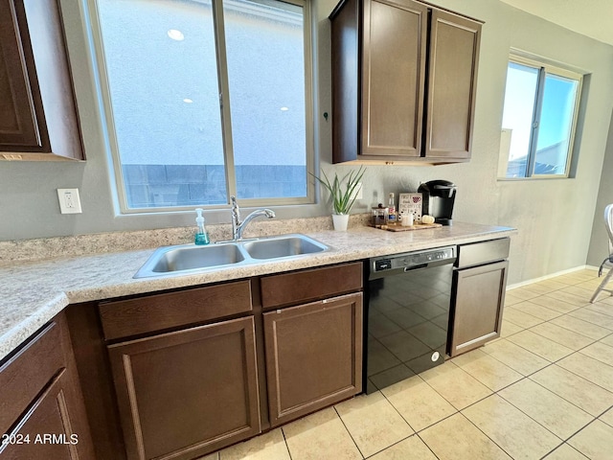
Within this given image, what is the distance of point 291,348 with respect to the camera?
1.14 meters

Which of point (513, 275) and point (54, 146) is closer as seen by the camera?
point (54, 146)

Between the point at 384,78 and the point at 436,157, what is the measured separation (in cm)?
64

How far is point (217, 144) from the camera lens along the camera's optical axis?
1578mm

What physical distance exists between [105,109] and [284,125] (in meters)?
1.01

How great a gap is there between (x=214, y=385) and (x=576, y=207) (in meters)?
4.35

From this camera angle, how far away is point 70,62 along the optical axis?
46.5 inches

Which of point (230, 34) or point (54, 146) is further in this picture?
point (230, 34)

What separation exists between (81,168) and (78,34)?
633 mm

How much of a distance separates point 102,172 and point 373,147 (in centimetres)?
150

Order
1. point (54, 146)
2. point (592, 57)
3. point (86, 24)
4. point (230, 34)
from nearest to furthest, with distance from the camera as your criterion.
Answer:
point (54, 146), point (86, 24), point (230, 34), point (592, 57)

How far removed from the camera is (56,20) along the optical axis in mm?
1113

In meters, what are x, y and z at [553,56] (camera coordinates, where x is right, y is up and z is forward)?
(2.50, 1.76, 2.49)

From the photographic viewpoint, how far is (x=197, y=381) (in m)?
1.00

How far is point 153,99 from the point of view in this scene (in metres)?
1.43

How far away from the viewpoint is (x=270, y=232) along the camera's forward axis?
1617mm

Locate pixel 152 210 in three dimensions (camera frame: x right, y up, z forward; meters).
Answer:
(-0.91, 0.12, 1.45)

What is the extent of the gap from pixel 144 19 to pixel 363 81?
1.27 meters

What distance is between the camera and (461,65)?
5.31ft

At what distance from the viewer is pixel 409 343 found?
1.43 metres

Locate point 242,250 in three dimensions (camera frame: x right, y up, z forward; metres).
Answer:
(-0.34, -0.11, 1.32)

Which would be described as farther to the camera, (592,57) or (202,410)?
(592,57)

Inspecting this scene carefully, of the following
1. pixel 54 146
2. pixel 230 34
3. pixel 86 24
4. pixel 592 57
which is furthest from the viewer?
pixel 592 57
